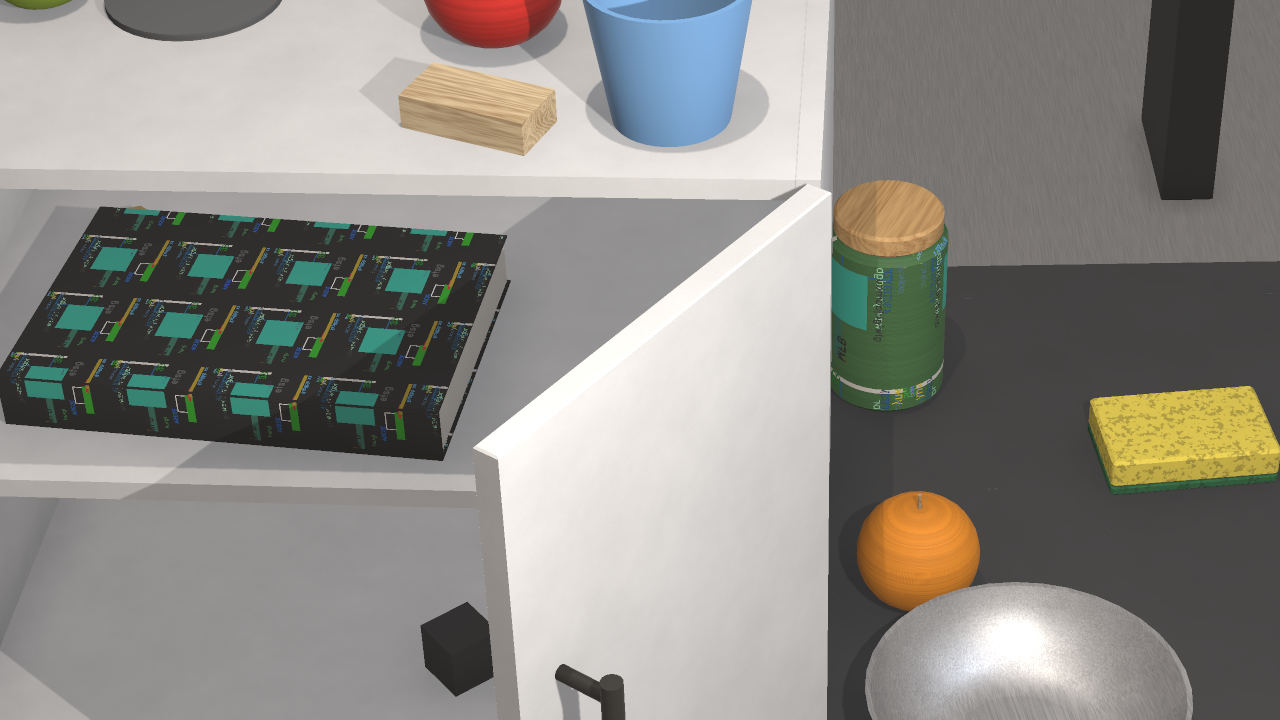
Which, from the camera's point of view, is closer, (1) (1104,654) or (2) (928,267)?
(1) (1104,654)

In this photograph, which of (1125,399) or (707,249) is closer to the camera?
(707,249)

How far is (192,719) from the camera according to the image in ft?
5.054

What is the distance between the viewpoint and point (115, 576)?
164.5cm

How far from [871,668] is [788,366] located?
295mm

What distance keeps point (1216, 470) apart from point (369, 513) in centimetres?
54.0

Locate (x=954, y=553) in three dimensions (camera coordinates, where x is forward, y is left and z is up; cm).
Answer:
(157.0, -18.7, -11.5)

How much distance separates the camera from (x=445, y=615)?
1.556 metres

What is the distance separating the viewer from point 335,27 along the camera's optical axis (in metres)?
1.392

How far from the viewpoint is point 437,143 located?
1295 mm

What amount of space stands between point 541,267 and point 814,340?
306mm

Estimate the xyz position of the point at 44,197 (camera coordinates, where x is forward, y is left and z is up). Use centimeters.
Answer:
(163.4, 36.8, 10.0)

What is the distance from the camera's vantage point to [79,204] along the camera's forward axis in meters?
1.626

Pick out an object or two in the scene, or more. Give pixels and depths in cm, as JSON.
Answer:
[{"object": "jar", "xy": [888, 295], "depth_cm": 170.6}, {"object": "block", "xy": [458, 649], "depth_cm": 153.2}]

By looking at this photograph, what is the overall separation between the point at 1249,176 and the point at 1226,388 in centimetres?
174.0

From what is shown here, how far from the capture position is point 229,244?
5.006 ft

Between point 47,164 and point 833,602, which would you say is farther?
point 833,602

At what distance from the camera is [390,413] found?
1397mm
